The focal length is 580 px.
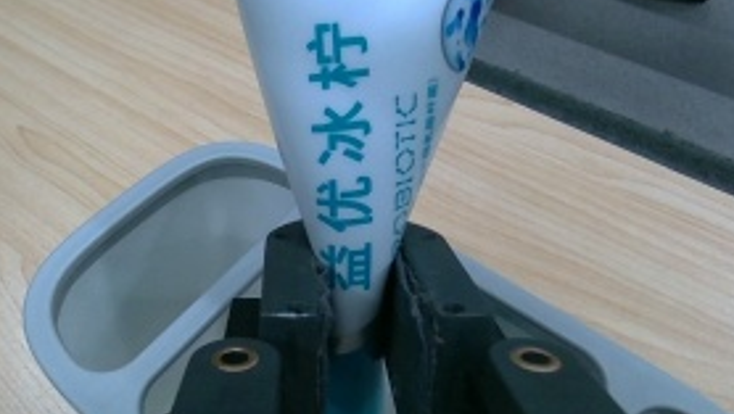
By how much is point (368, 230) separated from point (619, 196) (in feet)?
0.848

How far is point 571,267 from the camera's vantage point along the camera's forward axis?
278 mm

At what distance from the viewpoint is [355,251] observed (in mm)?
88

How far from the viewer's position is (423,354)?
0.259 ft

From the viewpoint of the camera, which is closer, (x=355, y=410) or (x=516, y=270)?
(x=355, y=410)

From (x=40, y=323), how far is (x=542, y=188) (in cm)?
25.4

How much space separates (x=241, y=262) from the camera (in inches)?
4.35

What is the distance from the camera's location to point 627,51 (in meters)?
1.435

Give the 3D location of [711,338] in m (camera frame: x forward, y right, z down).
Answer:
(0.263, 0.148, 0.058)

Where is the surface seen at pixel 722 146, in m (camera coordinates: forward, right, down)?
(1.261, 0.716, -0.122)

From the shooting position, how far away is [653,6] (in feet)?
5.141

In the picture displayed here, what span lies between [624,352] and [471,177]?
0.622 feet

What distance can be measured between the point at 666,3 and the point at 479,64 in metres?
0.585

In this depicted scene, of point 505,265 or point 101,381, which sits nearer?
point 101,381

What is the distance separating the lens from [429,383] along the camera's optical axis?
7.8cm

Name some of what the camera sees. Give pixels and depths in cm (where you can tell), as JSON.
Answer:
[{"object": "white tube", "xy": [363, 85]}, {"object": "grey bin", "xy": [72, 272], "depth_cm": 12.3}]

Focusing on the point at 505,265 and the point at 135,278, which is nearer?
the point at 135,278

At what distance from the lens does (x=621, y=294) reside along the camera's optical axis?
27.2cm
